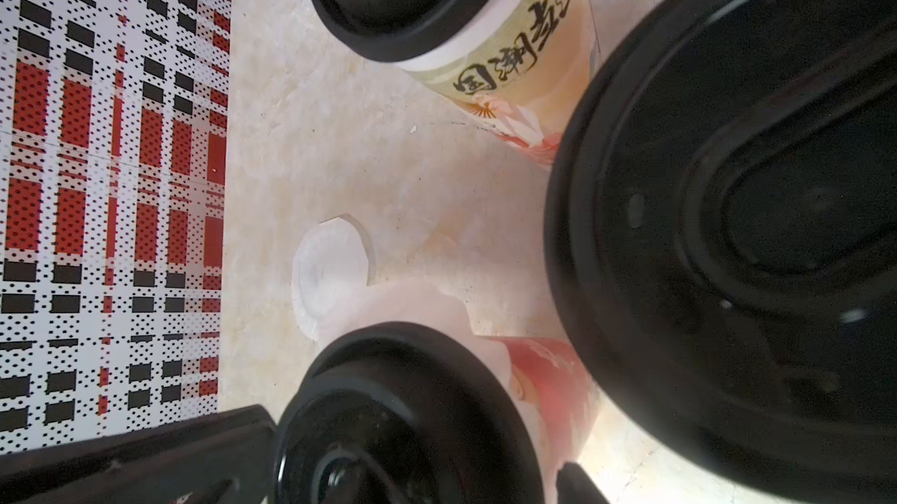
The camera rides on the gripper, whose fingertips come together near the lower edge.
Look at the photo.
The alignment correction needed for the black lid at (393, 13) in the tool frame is 2.1 centimeters left and 10.8 centimeters up.
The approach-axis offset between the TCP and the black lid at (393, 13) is 6.6 centimeters.
